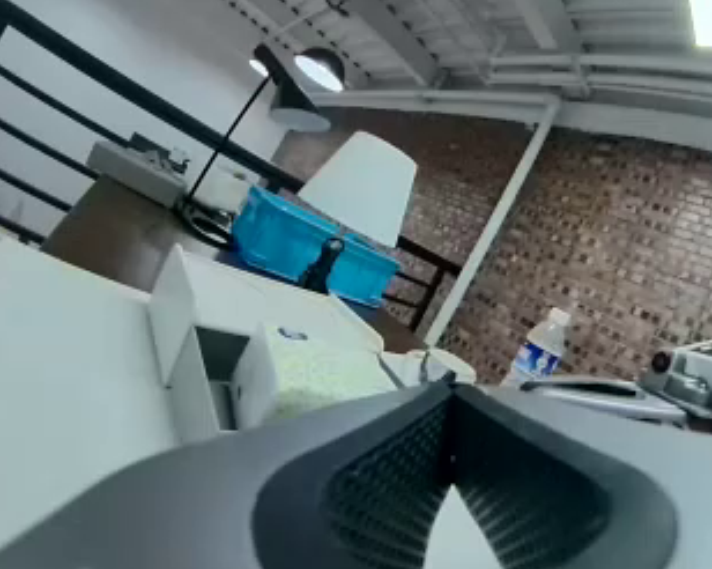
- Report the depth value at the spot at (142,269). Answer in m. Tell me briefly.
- Measured from the camera, the spot at (142,269) is 0.495m away.
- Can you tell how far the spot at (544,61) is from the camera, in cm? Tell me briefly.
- From the lens, the spot at (544,61) is about 205.6cm away.
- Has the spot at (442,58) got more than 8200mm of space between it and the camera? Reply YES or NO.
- NO
